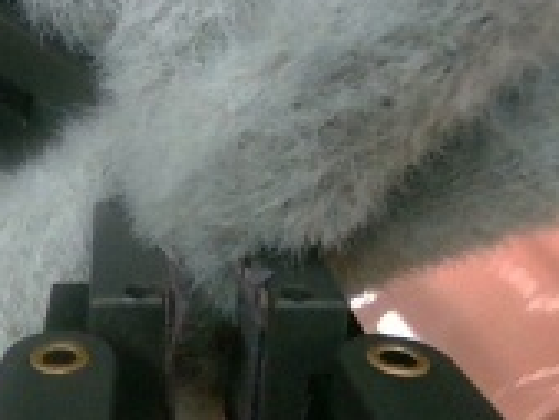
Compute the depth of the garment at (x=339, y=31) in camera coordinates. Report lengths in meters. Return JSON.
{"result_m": 0.078}
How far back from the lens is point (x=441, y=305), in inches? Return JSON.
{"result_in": 8.6}
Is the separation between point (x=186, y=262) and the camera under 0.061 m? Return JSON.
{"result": false}
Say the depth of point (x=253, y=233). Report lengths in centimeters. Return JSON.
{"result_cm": 8.7}
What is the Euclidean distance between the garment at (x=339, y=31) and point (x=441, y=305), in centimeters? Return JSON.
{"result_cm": 15.2}
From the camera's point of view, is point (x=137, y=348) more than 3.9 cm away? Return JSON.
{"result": true}
